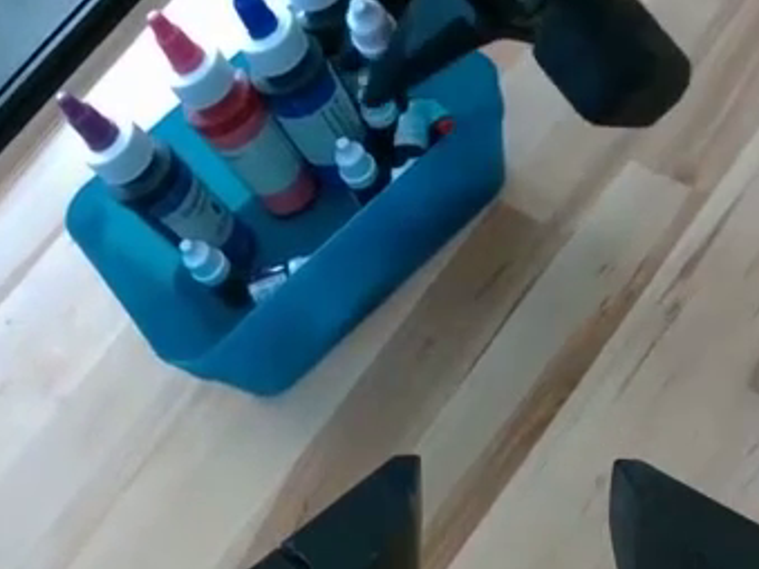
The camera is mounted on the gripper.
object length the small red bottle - 4.4 inches
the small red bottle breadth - 1.2 inches
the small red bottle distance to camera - 12.6 inches
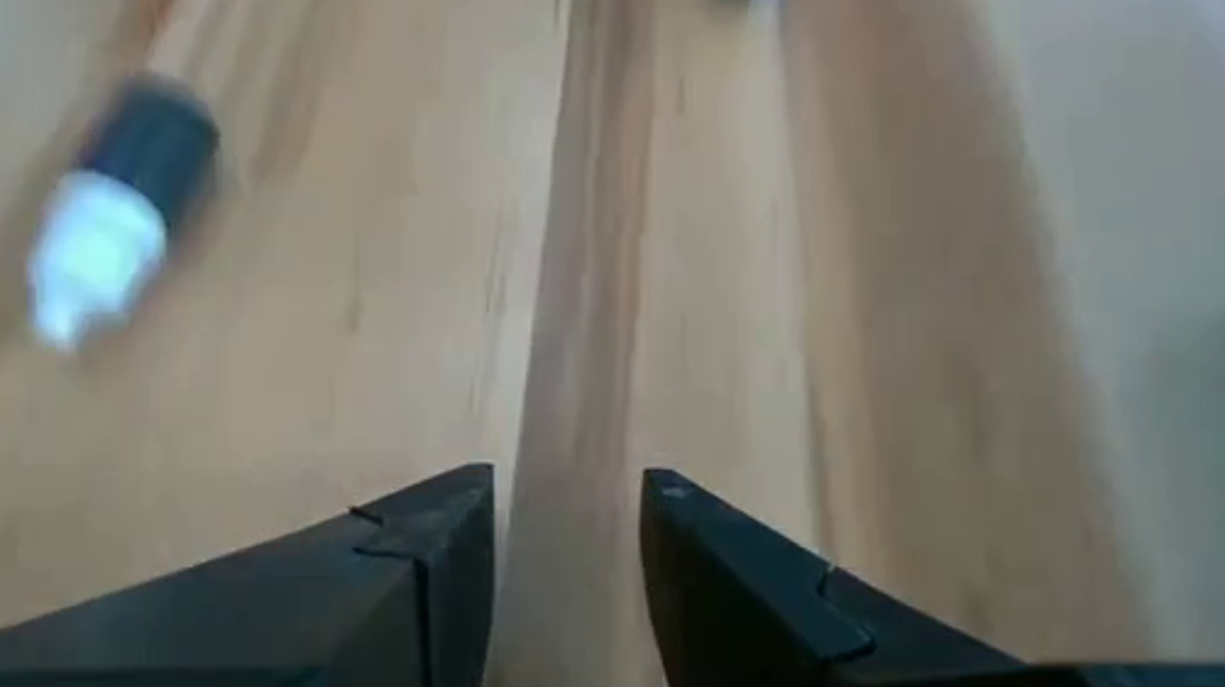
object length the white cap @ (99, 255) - 1.2 inches
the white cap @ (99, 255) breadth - 0.7 inches
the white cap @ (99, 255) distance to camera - 5.1 inches
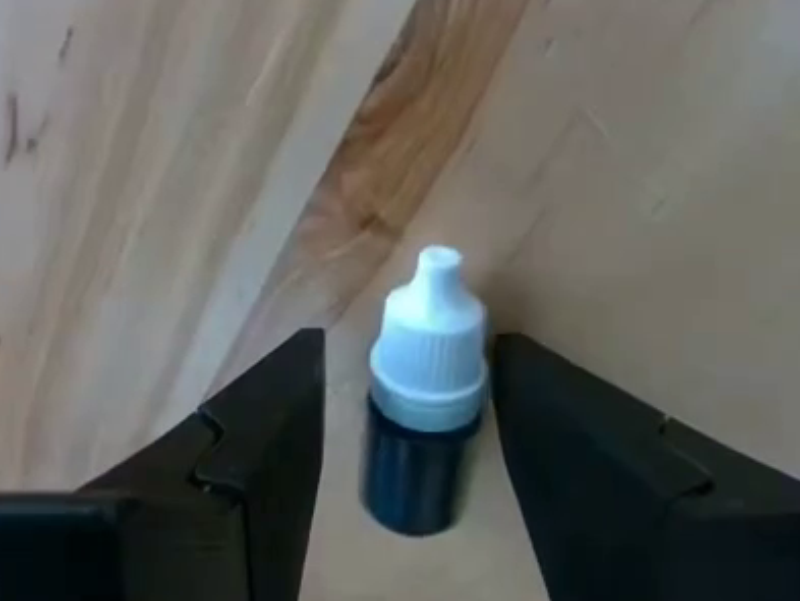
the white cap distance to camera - 3.6 inches
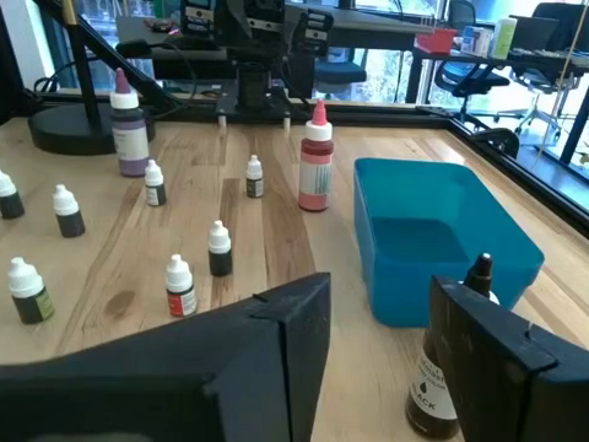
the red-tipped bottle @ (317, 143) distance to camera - 16.0 inches
